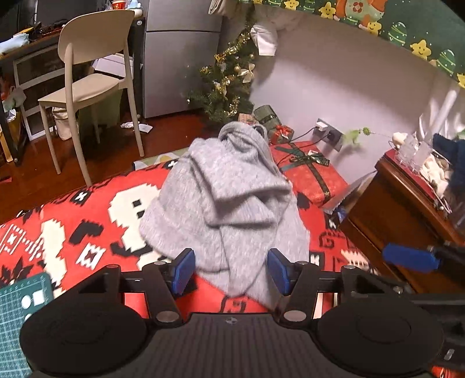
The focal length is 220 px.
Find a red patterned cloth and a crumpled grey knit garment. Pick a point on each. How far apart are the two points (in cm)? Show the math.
Red patterned cloth: pixel (87, 221), depth ≈ 19.7 cm
Crumpled grey knit garment: pixel (232, 197), depth ≈ 15.2 cm
Difference across the image ≈ 16.0 cm
Depth difference = 19.7 - 15.2 = 4.5 cm
Total distance = √(difference across the image² + depth difference²) = √(16.0² + 4.5²) = 16.6 cm
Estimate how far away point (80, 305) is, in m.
0.054
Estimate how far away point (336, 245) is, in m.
0.226
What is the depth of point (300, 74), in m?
0.909
